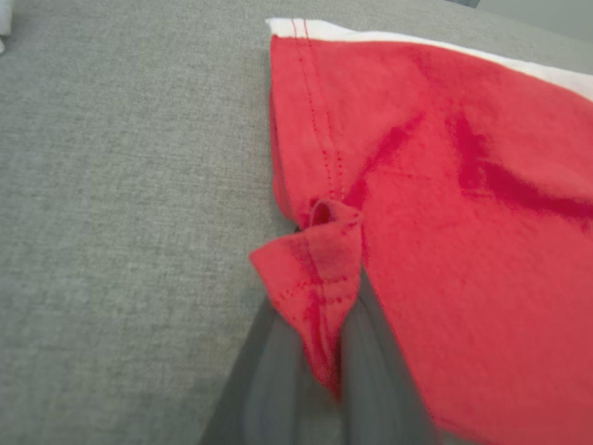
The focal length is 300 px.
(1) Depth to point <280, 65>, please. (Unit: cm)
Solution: 12 cm
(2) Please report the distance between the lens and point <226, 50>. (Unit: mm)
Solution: 140 mm
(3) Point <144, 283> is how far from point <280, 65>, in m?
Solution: 0.09 m
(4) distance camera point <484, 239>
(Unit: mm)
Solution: 100 mm
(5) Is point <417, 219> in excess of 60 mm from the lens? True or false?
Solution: true
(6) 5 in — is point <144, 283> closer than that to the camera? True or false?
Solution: true
